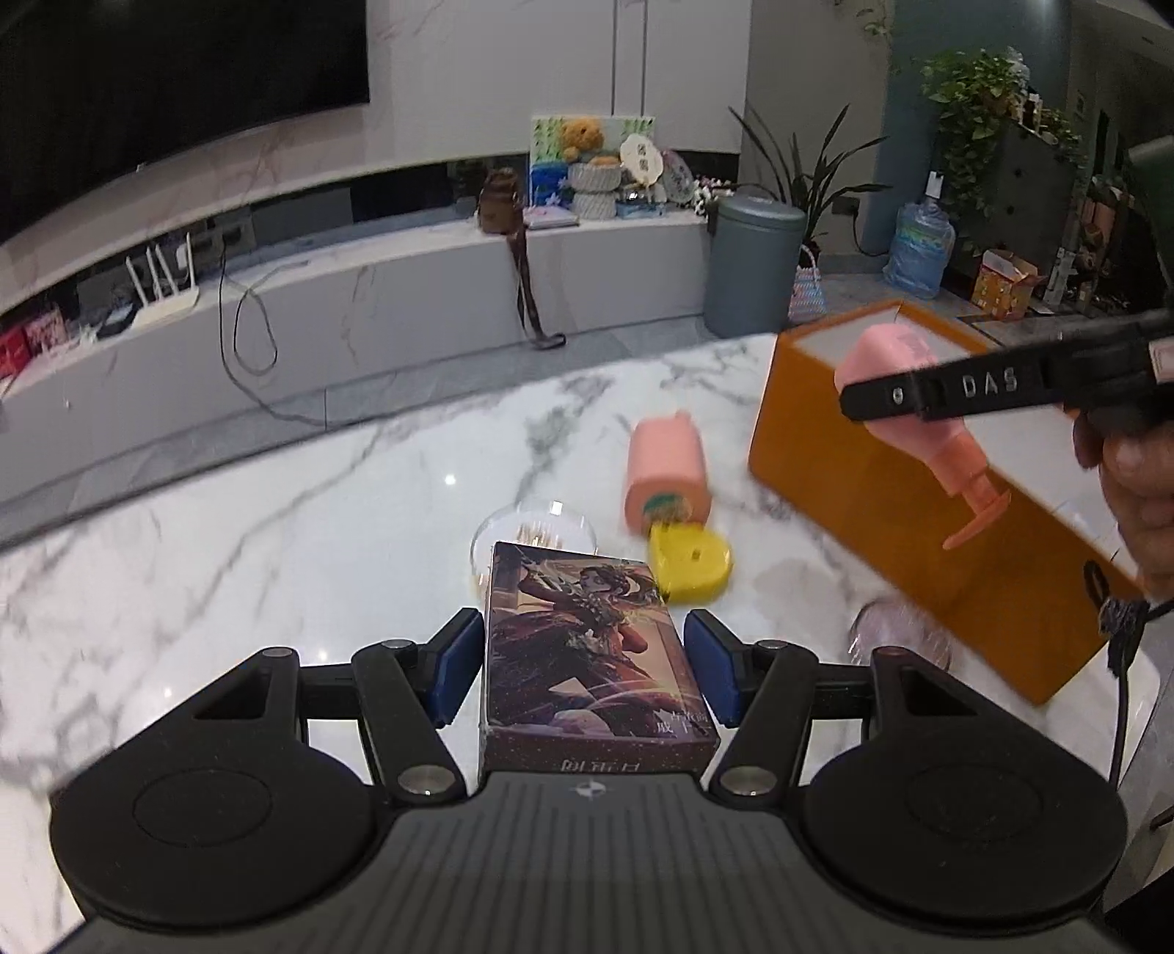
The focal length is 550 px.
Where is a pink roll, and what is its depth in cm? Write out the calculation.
Position in the image: (666, 488)
Opposite edges: (626, 480), (704, 466)
Apparent size = sqrt((704 - 626)^2 + (480 - 466)^2) = 79 px
Physical size: about 5.1 cm
Distance from the camera = focal length * physical size / apparent size = 550 * 5.1 / 79 = 35.5 cm
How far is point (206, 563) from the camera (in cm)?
33.8
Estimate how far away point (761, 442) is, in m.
0.398
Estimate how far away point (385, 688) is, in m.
0.081
